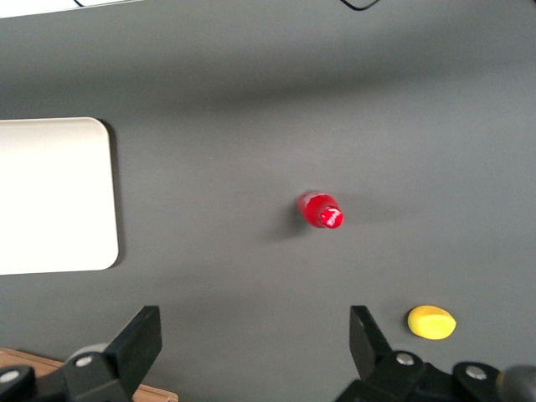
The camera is 58.8cm above the table.
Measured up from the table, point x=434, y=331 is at 4.2cm.
